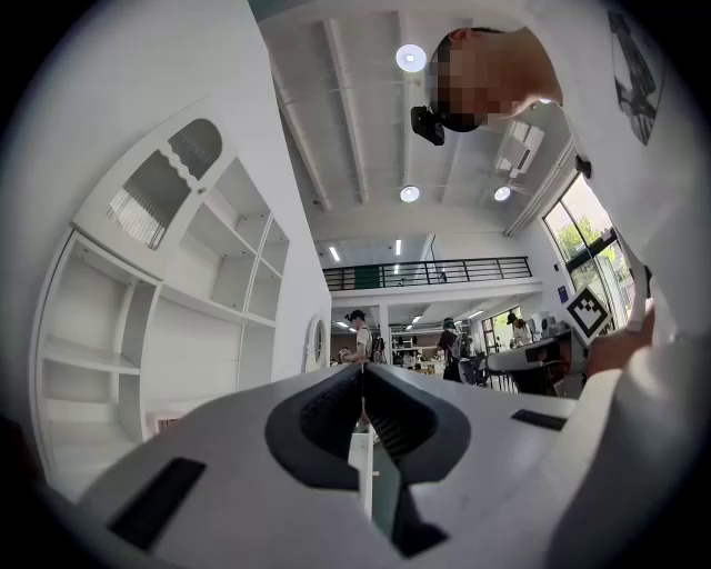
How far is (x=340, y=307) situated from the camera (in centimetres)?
477.9

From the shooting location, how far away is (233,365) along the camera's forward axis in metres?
0.816

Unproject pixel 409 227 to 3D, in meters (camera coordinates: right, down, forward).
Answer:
(1.703, -1.883, 5.396)

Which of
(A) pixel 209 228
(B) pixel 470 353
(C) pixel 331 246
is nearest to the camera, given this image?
(A) pixel 209 228

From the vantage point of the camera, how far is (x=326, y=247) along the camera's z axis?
6.306 meters

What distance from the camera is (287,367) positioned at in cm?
134.8

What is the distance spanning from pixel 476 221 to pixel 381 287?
4286 millimetres

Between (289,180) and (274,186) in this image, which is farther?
(289,180)

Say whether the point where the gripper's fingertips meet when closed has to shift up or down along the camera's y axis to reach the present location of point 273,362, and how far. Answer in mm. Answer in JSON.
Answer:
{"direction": "down", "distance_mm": 417}

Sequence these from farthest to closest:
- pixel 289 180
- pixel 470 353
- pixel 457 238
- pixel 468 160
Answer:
1. pixel 457 238
2. pixel 468 160
3. pixel 470 353
4. pixel 289 180

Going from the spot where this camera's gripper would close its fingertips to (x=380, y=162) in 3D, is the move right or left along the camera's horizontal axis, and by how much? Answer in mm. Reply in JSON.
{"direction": "right", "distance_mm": 641}

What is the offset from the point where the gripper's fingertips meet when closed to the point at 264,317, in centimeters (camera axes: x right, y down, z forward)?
(-58.7, 16.0, 82.9)

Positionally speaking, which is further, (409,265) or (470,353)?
(409,265)

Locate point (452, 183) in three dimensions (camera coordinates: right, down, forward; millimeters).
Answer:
(3083, -3262, 4632)

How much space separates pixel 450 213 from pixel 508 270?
2.786m

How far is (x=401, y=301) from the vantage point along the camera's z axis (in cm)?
446.8

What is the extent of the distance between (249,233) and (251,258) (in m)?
0.191

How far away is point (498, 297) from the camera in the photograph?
4.271 m

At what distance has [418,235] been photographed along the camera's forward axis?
5.336 meters

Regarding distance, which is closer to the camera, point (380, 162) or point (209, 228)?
point (209, 228)

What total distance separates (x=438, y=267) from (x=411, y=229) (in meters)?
1.580

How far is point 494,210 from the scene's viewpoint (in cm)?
518.2

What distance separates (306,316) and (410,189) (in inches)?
154.91

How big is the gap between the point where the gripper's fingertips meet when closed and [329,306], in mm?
2827

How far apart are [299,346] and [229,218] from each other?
135.0 cm

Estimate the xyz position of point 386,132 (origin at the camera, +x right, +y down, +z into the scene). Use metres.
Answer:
(0.730, -4.080, 3.619)

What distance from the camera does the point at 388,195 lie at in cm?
543.9
